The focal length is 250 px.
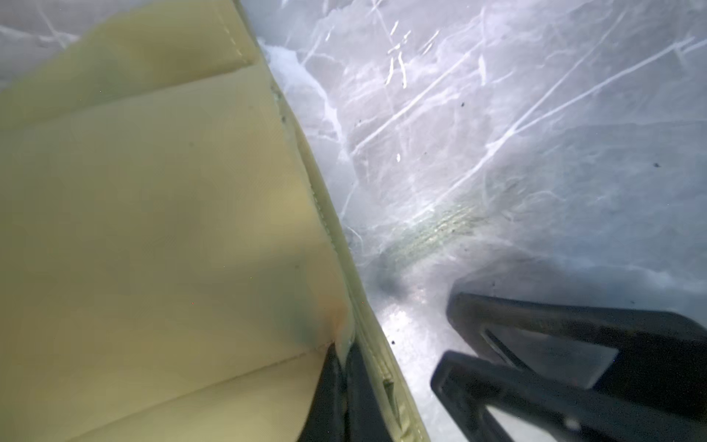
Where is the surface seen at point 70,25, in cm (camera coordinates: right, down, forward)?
(-10.9, -7.1, 9.8)

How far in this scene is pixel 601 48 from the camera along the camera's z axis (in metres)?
0.11

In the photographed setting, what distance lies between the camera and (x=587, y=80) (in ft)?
0.35

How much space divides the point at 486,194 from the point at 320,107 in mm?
82

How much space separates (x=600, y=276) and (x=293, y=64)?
0.551 feet

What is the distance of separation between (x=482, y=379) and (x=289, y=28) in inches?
5.33

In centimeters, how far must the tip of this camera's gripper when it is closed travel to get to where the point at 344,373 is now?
1.7

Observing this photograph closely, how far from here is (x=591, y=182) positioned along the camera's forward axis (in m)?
0.11

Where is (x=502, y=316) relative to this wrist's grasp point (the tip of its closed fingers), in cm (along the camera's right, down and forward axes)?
(6.7, -1.1, 1.0)

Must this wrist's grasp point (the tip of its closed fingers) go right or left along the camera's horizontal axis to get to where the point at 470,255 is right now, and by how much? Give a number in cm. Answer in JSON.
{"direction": "right", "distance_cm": 5.9}

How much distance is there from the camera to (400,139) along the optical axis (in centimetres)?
10.8

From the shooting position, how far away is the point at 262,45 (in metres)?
0.10

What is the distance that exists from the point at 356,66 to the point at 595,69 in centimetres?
10.4

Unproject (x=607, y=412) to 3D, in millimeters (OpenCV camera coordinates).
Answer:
(62, 43, 59)

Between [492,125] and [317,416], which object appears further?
[492,125]

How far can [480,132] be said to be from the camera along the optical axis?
10.9 cm

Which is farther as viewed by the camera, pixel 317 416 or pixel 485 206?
pixel 485 206

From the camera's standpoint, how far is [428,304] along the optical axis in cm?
11.7

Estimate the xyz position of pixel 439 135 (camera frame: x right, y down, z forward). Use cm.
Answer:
(4.1, -3.3, 10.8)

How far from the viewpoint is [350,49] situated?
4.06 inches

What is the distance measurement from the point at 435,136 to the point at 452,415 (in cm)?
9.7

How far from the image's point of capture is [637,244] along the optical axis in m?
0.12

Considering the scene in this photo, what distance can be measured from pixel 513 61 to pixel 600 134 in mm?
51

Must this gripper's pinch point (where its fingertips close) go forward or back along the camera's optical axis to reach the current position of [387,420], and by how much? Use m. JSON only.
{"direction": "forward", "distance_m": 0.024}

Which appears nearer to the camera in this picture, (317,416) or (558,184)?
(317,416)
